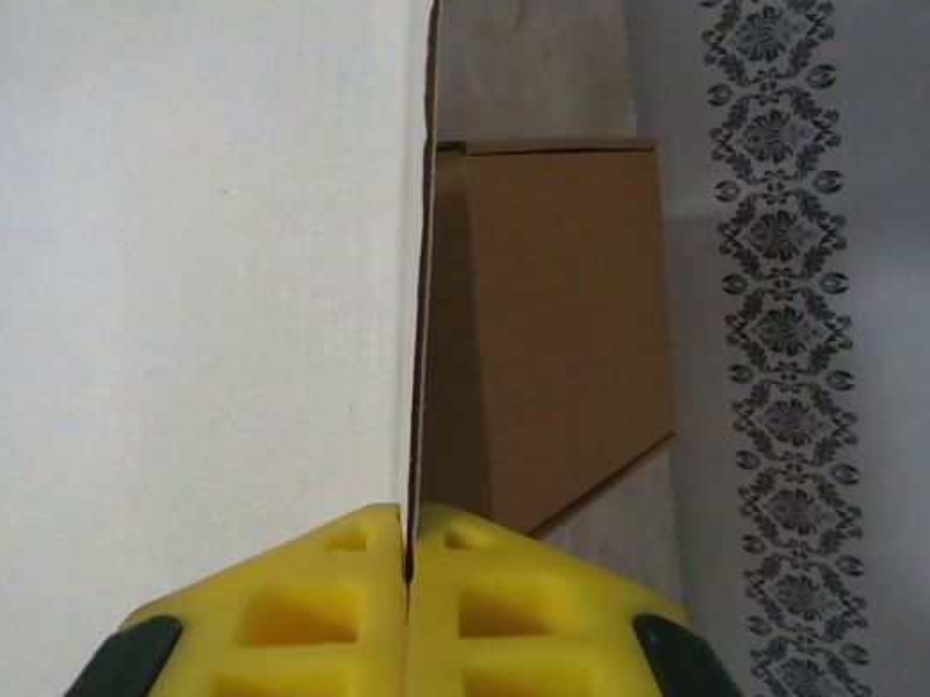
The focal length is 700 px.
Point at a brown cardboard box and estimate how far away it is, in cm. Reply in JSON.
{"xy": [546, 345], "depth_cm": 26.8}
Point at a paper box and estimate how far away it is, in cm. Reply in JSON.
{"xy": [132, 315], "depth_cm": 15.1}
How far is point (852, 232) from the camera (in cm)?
39.7
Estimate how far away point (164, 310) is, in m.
0.149
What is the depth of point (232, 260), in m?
0.146
